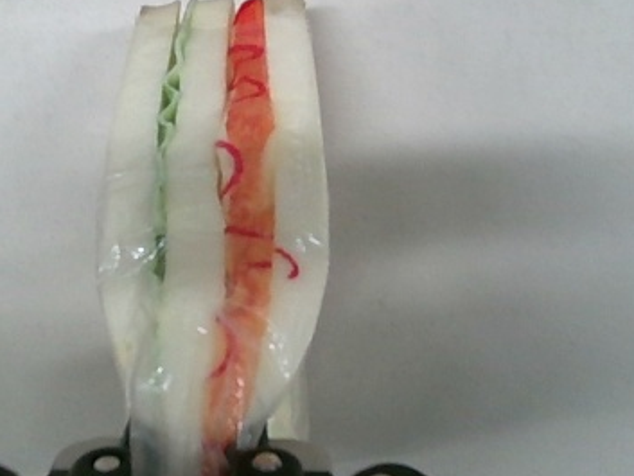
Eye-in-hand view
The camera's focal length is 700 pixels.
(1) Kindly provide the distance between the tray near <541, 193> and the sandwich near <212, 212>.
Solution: I get 13.1 centimetres.
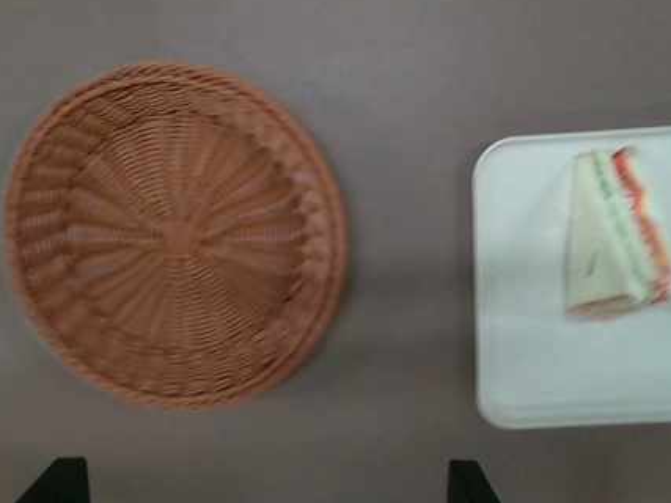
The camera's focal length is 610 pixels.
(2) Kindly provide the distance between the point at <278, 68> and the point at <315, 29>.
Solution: I get 4.5 centimetres.
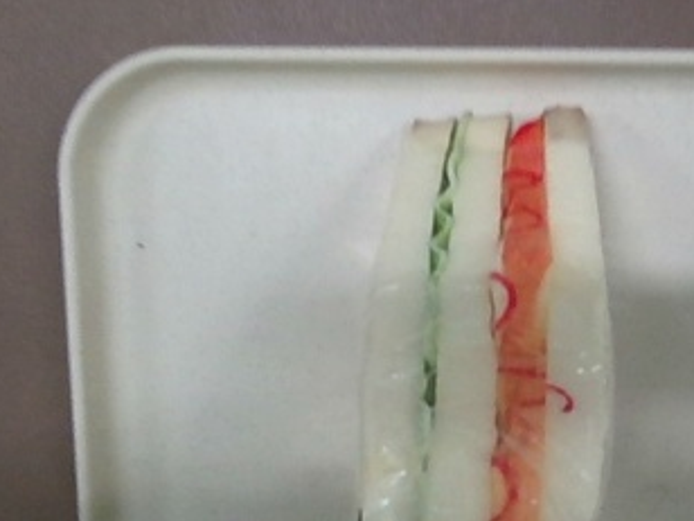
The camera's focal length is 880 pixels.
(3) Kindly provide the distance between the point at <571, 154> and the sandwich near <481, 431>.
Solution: I get 8.5 centimetres.
